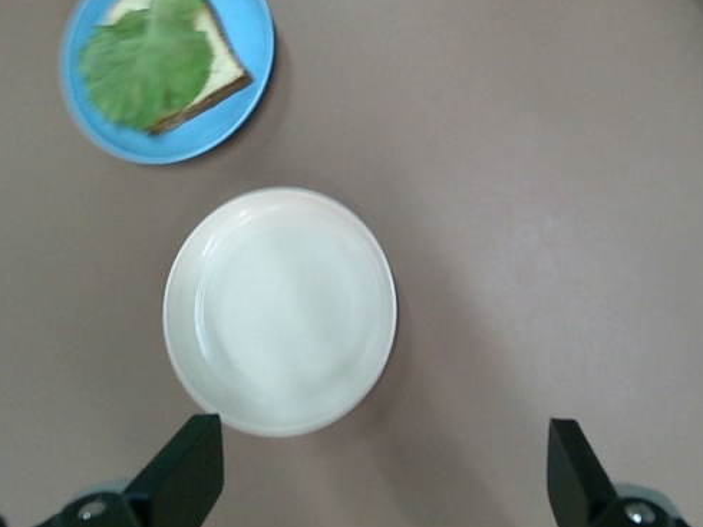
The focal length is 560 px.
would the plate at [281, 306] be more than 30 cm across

No

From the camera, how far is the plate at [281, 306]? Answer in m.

0.470 m

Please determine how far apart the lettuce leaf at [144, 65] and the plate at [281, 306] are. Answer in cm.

23.9 cm

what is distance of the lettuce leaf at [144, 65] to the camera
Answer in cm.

47.5 cm

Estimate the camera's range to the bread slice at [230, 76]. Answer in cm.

48.6 cm

